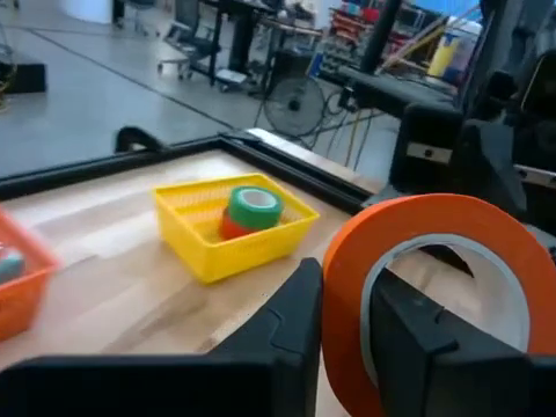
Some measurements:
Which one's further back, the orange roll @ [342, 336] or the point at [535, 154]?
the point at [535, 154]
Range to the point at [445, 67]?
107.7 cm
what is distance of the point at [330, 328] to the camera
9.0 cm
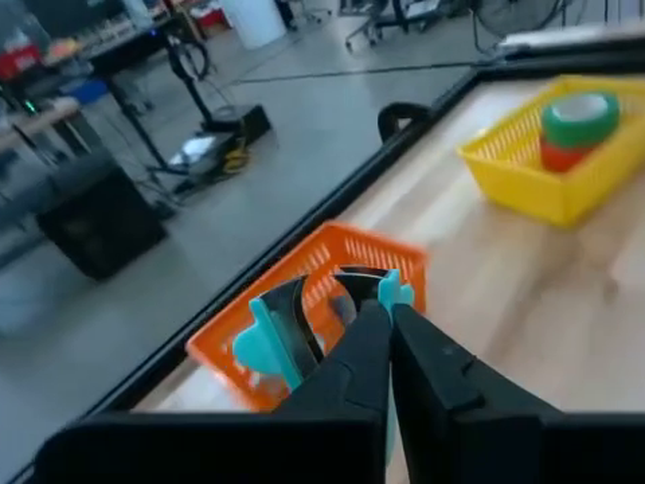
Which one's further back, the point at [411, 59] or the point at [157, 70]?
the point at [157, 70]
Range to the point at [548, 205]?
33.3 cm
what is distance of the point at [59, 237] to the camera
232.0 cm
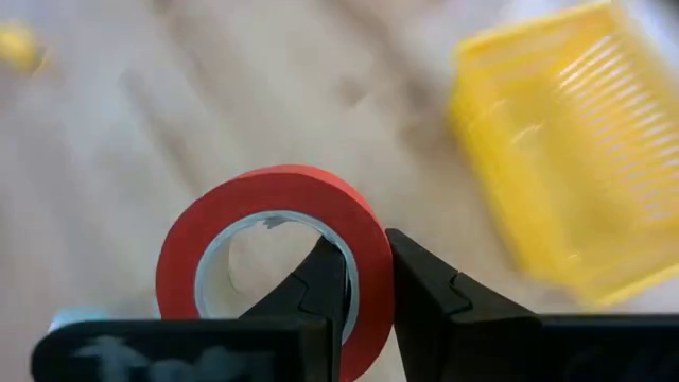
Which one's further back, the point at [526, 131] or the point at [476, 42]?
the point at [526, 131]
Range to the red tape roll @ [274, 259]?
22.0 cm
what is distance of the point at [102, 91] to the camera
23.8 cm
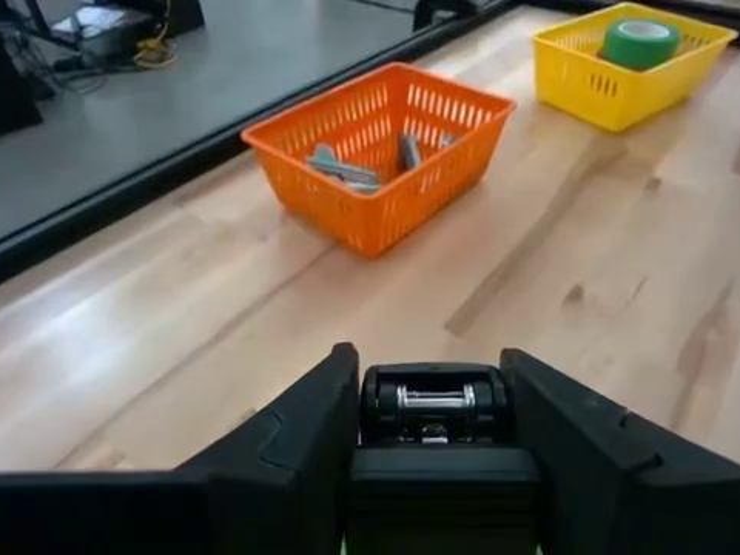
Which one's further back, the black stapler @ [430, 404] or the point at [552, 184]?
the point at [552, 184]
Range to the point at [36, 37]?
269.7 cm
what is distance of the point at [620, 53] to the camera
44.8 cm
